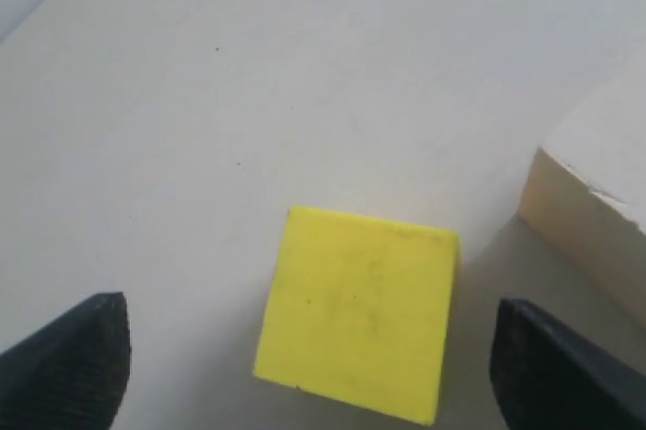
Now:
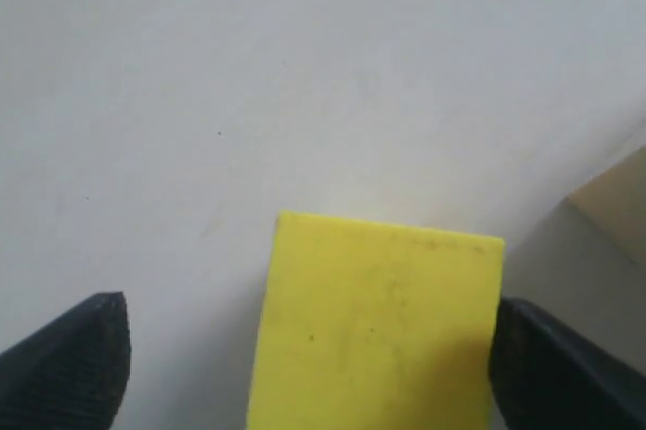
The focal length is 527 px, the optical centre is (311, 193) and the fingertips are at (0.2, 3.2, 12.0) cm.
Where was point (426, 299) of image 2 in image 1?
[397, 275]
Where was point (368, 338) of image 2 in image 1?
[352, 303]
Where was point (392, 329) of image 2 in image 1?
[370, 297]
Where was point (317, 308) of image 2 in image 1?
[314, 279]
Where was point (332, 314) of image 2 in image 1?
[325, 284]
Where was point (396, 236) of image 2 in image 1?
[376, 227]
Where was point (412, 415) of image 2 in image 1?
[383, 363]
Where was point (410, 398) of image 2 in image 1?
[382, 350]
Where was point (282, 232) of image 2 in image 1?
[291, 221]
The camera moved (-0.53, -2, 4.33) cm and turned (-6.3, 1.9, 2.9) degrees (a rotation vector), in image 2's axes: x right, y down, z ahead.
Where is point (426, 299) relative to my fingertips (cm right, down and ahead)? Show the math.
Match in image 1: (397, 275)
Lens distortion: small
With the camera's turn undone = (397, 275) rotated by (6.3, -1.9, -2.9) degrees = (381, 212)
Disparity in y = 212 - 299 = -87 px
Pixels from centre = 212 - 193 = 19 px
Depth = (focal length * move down - pixels from centre * move ahead) / disparity = (527 * (-2) - 19 * 4.33) / (-87) = (-1054 - 82.27) / (-87) = -1136.27 / (-87) = 13.1 cm
Right of the camera = (x - centre x) * depth / focal length = (426 - 311) * 13.1 / 527 = 2.9 cm
Down from the camera = (y - centre y) * depth / focal length = (299 - 193) * 13.1 / 527 = 2.6 cm
From the fingertips = (right, down, depth) - fingertips = (2.9, 2.6, 13.1) - (0.2, 3.2, 12.0) = (2.7, -0.6, 1.1) cm
Between the fingers? maybe
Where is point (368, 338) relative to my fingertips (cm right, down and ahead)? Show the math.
Match in image 1: (352, 303)
Lens distortion: small
With the camera's turn undone = (352, 303) rotated by (6.3, -1.9, -2.9) degrees = (338, 242)
Disparity in y = 242 - 338 = -96 px
Pixels from centre = 242 - 193 = 49 px
Depth = (focal length * move down - pixels from centre * move ahead) / disparity = (527 * (-2) - 49 * 4.33) / (-96) = (-1054 - 212.17) / (-96) = -1266.17 / (-96) = 13.2 cm
Right of the camera = (x - centre x) * depth / focal length = (368 - 311) * 13.2 / 527 = 1.4 cm
Down from the camera = (y - centre y) * depth / focal length = (338 - 193) * 13.2 / 527 = 3.6 cm
From the fingertips = (right, down, depth) - fingertips = (1.4, 3.6, 13.2) - (0.2, 3.2, 12.0) = (1.2, 0.4, 1.2) cm
Between the fingers? maybe
